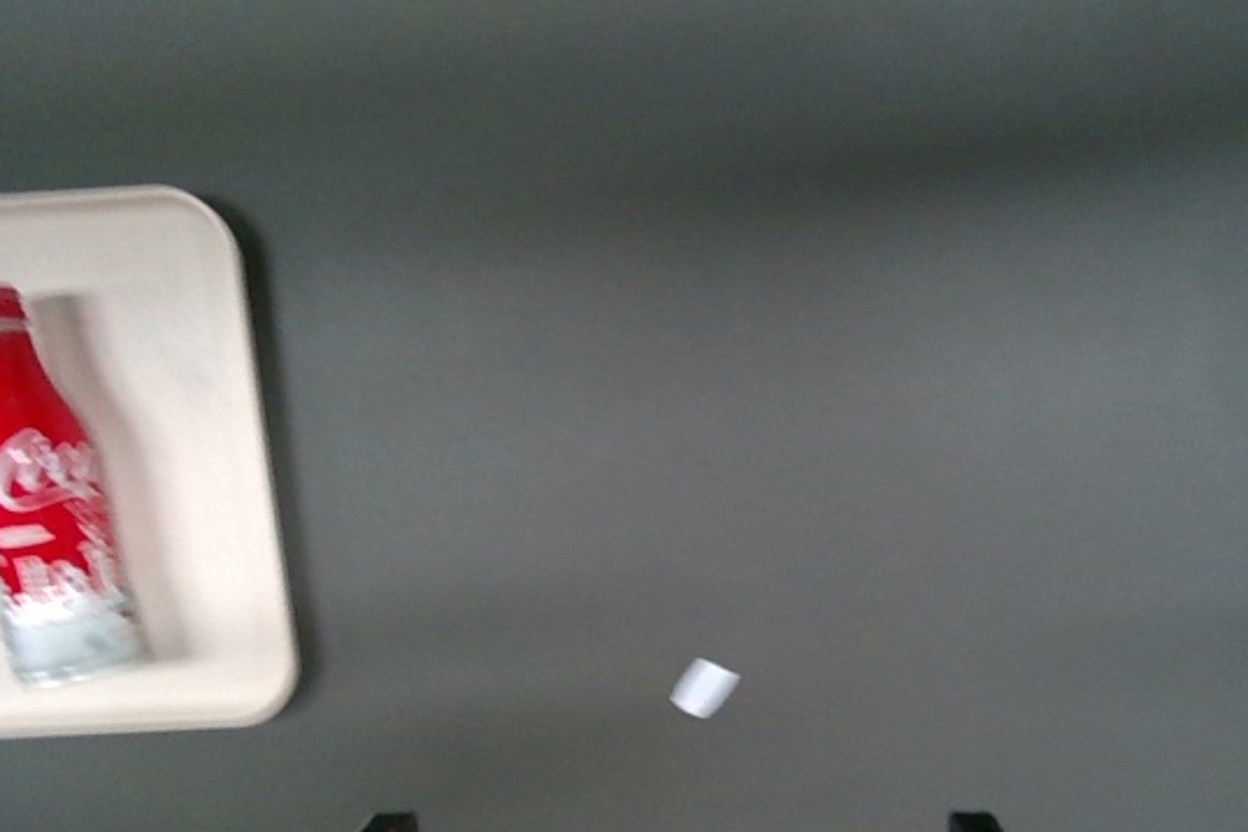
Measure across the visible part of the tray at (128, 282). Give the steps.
Actual size ≈ 27.5 cm
Opposite edges: (114, 188), (138, 729)
Size in pixels = √((138 - 114)² + (729 - 188)²) = 542 px
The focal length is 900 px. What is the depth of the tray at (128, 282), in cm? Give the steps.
Distance from the camera = focal length · actual size / size in pixels = 900 · 27.5 / 542 = 45.7 cm
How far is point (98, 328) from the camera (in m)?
0.44
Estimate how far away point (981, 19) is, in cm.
41.7
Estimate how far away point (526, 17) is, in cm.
42.1
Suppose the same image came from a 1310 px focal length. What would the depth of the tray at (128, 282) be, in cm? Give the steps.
Distance from the camera = focal length · actual size / size in pixels = 1310 · 27.5 / 542 = 66.5 cm
